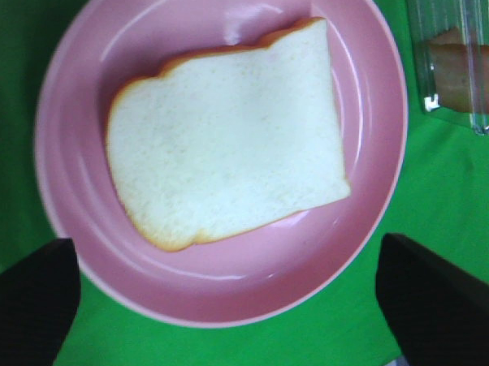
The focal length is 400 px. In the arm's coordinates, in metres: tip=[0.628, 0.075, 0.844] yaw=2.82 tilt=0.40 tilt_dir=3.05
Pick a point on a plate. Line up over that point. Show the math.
Plate: pixel (244, 278)
Where the gripper would land: (157, 177)
Gap right in the image ≈ 0.056 m
Gap up in the image ≈ -0.076 m
Image right, in the arm's axes = (cos(yaw), sin(yaw)) = (cos(2.82), sin(2.82)) = (-0.949, 0.316)
Image up, in the arm's axes = (-sin(yaw), cos(yaw)) = (-0.316, -0.949)
Move = gap right · image right + gap up · image up = 0.056 · (-0.949, 0.316) + (-0.076) · (-0.316, -0.949) = (-0.029, 0.090) m
New position = tip + move = (0.628, 0.075) + (-0.029, 0.090) = (0.599, 0.165) m
Distance to move = √((-0.029)² + 0.090²) = 0.095 m
Lined up already (within 0.02 m)? 0.095 ≥ 0.02, so no
